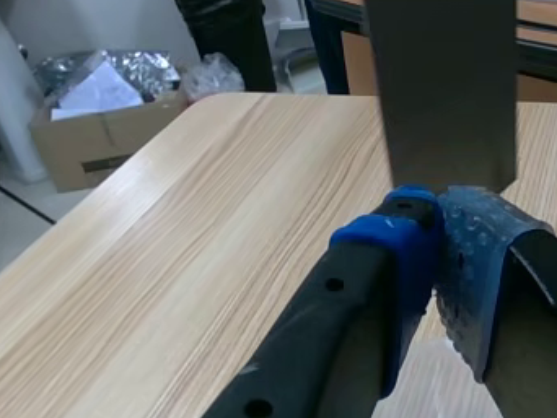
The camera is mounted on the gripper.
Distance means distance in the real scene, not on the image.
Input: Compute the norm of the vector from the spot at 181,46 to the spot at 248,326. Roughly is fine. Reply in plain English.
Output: About 2217 mm.
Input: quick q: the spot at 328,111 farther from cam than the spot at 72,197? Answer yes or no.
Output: no
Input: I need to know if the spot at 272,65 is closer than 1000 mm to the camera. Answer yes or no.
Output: no
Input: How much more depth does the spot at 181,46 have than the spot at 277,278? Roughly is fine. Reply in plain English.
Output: Something like 2050 mm.
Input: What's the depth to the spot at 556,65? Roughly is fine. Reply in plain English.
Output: About 616 mm.
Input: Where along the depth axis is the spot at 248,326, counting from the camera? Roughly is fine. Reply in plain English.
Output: Around 412 mm.
